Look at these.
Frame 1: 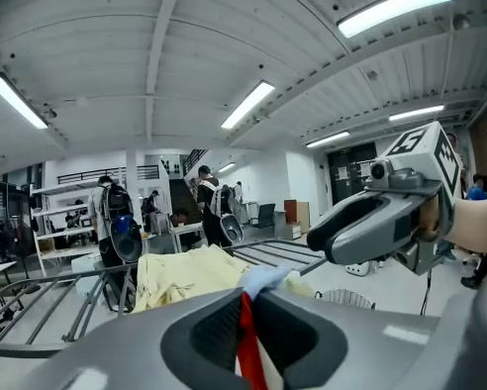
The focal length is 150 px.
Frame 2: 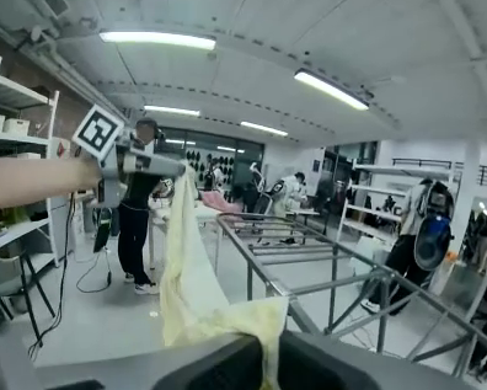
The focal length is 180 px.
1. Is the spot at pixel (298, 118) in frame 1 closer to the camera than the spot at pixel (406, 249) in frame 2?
nope
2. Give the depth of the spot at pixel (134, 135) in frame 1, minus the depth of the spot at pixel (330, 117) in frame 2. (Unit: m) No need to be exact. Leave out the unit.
-1.0
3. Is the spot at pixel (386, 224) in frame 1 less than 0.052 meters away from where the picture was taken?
nope
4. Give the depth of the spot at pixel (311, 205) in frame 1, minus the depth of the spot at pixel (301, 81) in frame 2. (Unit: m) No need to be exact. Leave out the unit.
1.7
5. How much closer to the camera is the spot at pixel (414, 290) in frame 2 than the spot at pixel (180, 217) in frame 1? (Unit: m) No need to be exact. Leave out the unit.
2.4
